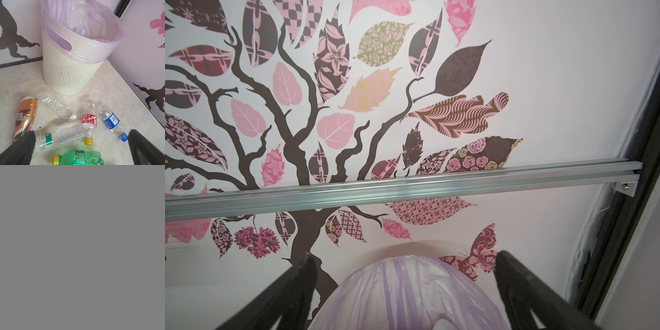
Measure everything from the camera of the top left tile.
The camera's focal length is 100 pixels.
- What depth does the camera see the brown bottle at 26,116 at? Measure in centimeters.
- The brown bottle at 26,116 sits about 31.6 cm away.
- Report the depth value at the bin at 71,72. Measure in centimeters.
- Approximately 32.4 cm.
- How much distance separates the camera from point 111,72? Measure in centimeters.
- 67.8 cm from the camera.
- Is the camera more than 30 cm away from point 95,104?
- Yep
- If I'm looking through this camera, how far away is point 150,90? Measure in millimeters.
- About 639 mm from the camera.
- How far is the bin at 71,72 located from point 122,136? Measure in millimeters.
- About 337 mm.
